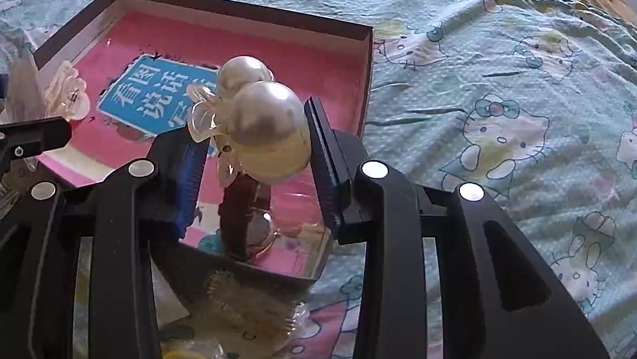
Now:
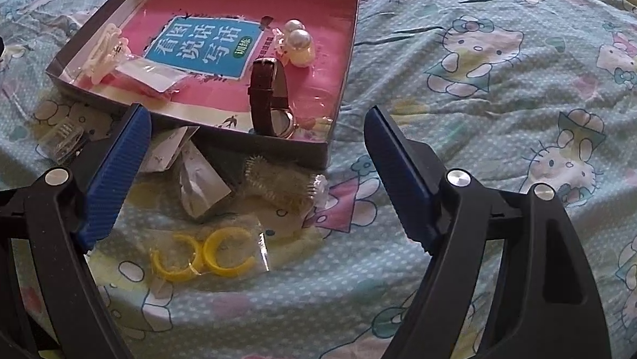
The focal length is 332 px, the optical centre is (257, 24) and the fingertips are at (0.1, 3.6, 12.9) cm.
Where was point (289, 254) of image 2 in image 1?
out of view
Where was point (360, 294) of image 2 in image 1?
out of view
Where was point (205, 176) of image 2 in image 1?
[156, 290]
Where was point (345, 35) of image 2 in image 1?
[349, 110]
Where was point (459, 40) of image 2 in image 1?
[481, 127]
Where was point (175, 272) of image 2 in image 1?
out of view
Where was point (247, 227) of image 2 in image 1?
[206, 353]
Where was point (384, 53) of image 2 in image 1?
[394, 139]
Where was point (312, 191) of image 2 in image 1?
[291, 326]
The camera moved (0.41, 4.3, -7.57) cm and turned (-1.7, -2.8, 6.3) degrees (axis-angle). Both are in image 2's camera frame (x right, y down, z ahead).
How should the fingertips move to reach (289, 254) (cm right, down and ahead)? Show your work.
In image 1: out of view, so can't triangulate
Depth by eye ≈ 18.1 cm
Right of the camera ≈ 2.2 cm
Down from the camera ≈ 15.3 cm
Offset = (right, down, depth) − fingertips = (2.2, 15.3, 18.1) − (0.1, 3.6, 12.9) = (2.1, 11.7, 5.2) cm
Between the fingers? no
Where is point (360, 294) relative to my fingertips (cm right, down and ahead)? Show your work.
In image 1: out of view, so can't triangulate
Depth by eye ≈ 14.3 cm
Right of the camera ≈ 6.2 cm
Down from the camera ≈ 16.3 cm
Offset = (right, down, depth) − fingertips = (6.2, 16.3, 14.3) − (0.1, 3.6, 12.9) = (6.1, 12.7, 1.4) cm
Between the fingers? no
